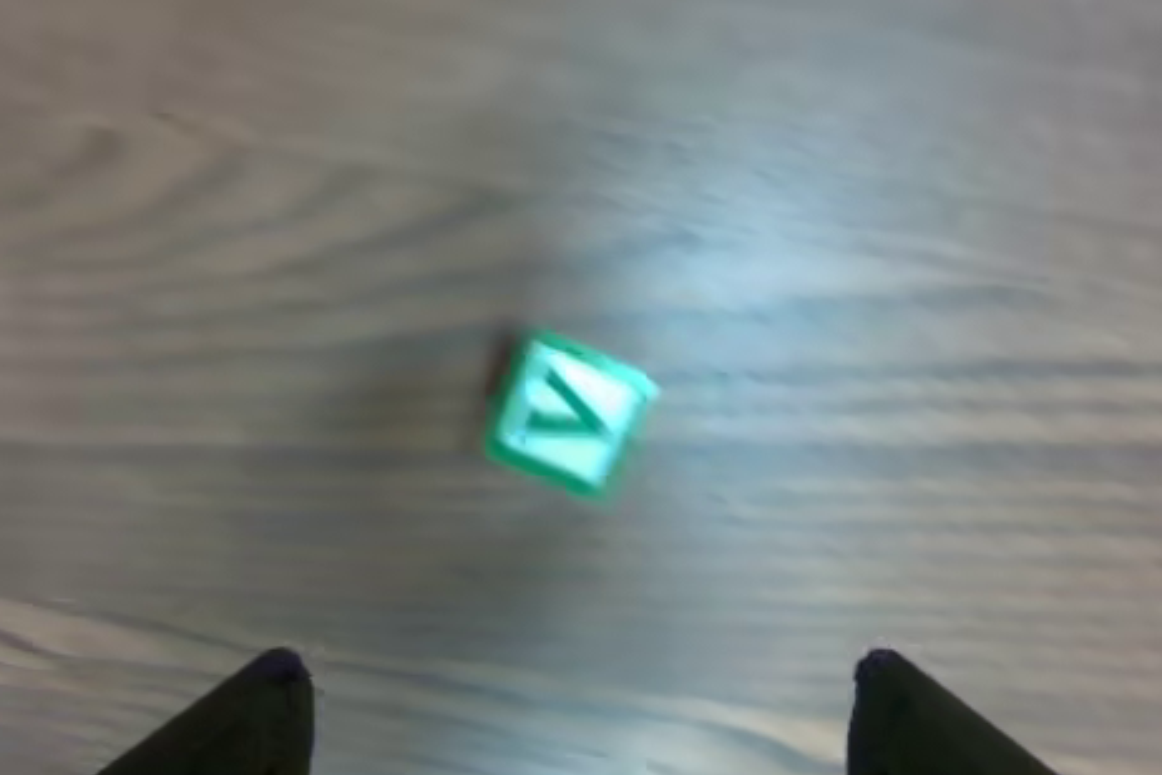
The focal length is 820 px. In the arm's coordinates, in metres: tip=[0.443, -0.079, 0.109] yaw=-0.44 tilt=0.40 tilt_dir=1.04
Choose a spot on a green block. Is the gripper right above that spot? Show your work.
Green block: pixel (572, 416)
Going straight down, the gripper lands at: (547, 514)
Error right in the image ≈ 0.004 m
Error up in the image ≈ 0.027 m
Image right, in the arm's axes = (cos(yaw), sin(yaw)) = (cos(-0.44), sin(-0.44)) = (0.905, -0.426)
Image up, in the arm's axes = (-sin(yaw), cos(yaw)) = (0.426, 0.905)
Move = error right × image right + error up × image up = 0.004 × (0.905, -0.426) + 0.027 × (0.426, 0.905) = (0.015, 0.023) m
Target = tip + move = (0.443, -0.079) + (0.015, 0.023) = (0.458, -0.056) m
Distance to move = √(0.015² + 0.023²) = 0.027 m
Lined up (within 0.02 m)? 0.027 ≥ 0.02, so no
